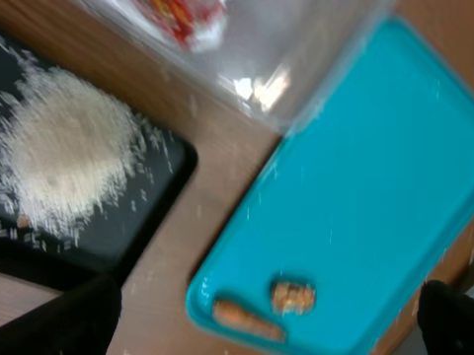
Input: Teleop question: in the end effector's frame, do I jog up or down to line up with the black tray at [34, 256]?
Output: Down.
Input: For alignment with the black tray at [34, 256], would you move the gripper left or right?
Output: Left.
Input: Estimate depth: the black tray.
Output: Approximately 31.3 cm.
